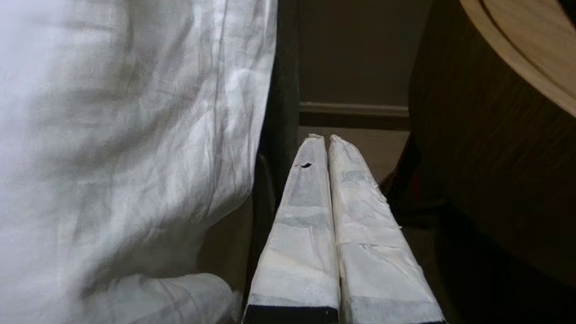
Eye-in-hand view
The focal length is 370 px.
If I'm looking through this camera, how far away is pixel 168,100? approximately 0.207 m
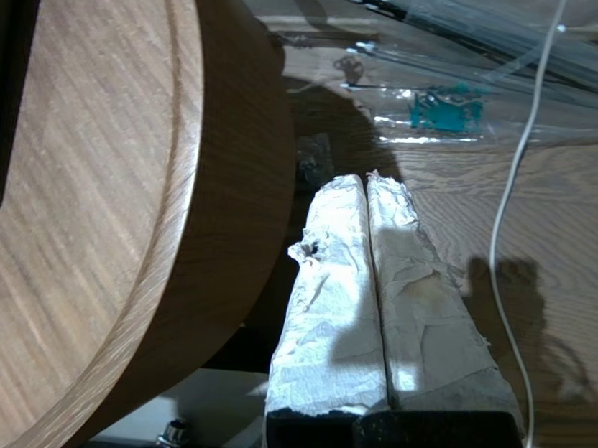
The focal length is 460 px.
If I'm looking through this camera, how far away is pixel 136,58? approximately 0.209 m
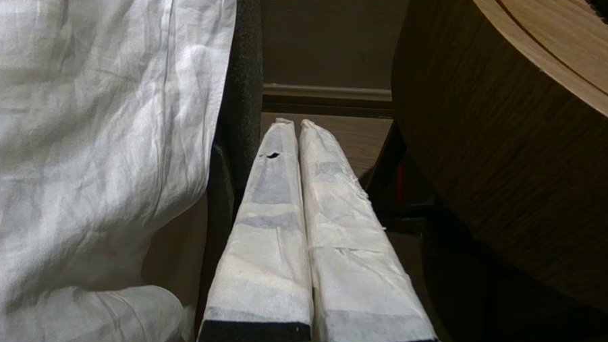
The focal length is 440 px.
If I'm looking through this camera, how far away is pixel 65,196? approximately 0.165 m
